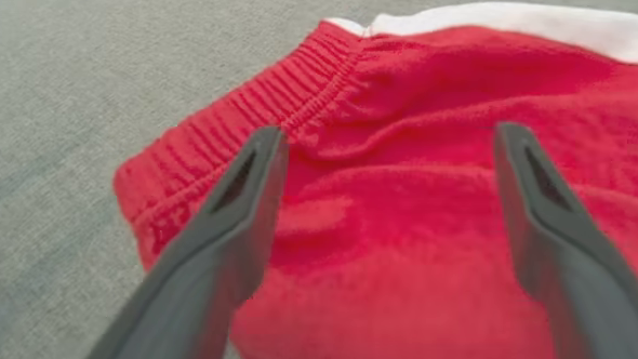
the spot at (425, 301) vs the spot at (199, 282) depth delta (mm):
38
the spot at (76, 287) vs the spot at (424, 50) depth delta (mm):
56
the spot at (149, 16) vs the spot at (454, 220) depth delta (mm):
203
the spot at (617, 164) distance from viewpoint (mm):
123
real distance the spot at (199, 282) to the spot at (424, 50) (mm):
95
